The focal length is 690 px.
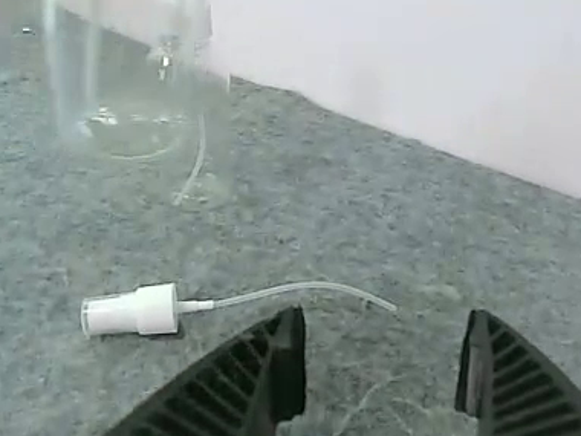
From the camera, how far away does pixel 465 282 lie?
13.28 inches

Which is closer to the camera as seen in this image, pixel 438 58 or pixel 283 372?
pixel 283 372

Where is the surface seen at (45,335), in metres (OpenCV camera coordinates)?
(-0.105, 0.050, 0.312)

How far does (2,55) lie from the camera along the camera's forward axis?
1.660 feet

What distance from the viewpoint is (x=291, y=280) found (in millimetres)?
335

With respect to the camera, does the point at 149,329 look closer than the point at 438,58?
Yes

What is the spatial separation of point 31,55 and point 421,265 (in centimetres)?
32.9

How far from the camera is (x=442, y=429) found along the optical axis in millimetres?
273

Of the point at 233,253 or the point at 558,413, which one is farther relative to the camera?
the point at 233,253

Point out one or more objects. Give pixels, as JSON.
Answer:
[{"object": "held bottle", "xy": [132, 51]}]

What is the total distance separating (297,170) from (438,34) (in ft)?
0.407

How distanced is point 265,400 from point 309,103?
14.69 inches

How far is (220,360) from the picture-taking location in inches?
4.54

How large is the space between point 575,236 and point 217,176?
20.3 centimetres

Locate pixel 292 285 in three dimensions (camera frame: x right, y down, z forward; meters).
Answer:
(0.001, 0.032, 0.332)

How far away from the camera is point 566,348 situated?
0.306 meters

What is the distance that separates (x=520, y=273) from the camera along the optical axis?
34.4cm

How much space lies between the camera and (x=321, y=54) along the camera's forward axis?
1.569 ft
